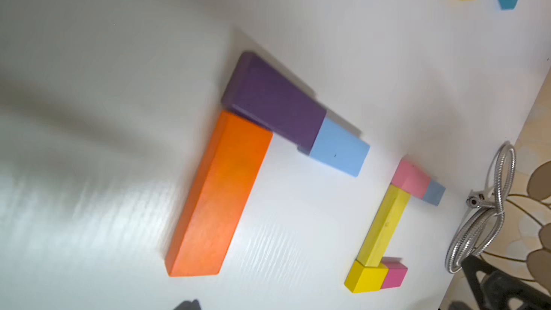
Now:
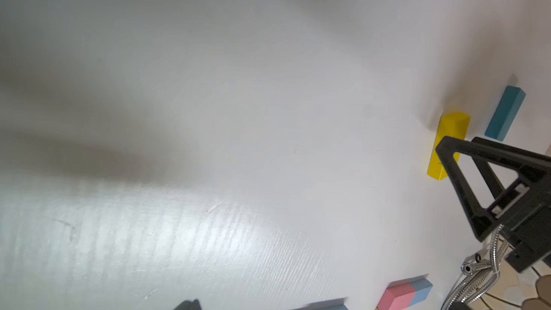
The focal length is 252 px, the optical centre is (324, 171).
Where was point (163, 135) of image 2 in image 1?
out of view
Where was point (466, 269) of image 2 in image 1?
[472, 202]
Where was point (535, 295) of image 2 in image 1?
[539, 245]
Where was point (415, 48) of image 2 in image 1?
out of view
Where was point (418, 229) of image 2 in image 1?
[434, 87]
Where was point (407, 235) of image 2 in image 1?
[424, 85]
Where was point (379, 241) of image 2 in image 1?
[398, 61]
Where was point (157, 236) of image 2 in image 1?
out of view
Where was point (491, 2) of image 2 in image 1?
out of view
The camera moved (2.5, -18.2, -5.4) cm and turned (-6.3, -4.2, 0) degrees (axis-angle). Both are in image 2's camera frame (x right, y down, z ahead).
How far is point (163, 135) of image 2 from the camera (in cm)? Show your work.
Same point in image 1: out of view, so can't triangulate
Depth by eye ≈ 10.7 cm
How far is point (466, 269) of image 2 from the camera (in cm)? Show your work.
Same point in image 1: (472, 202)
Lens distortion: small, but non-square pixels can throw off triangulation
Depth by eye ≈ 51.7 cm
